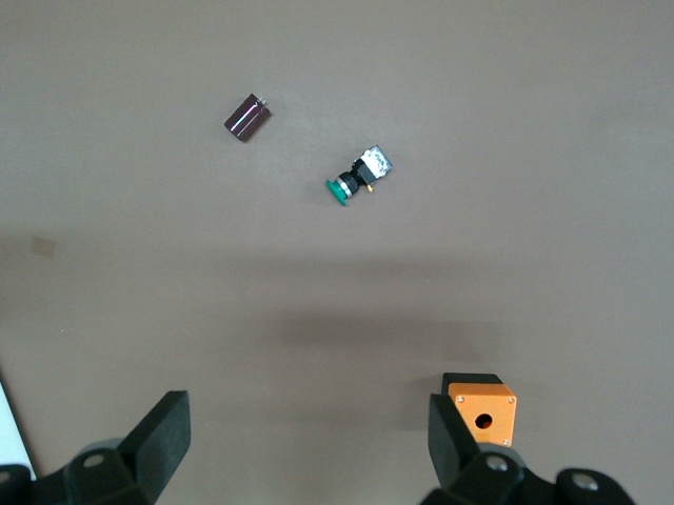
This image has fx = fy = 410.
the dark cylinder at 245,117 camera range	0.48 meters
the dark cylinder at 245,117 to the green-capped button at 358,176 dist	0.15 meters
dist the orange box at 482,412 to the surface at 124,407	0.49 meters
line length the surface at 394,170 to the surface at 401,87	0.10 meters
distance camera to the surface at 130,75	0.50 meters
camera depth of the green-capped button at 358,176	0.50 meters
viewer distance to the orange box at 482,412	0.51 meters
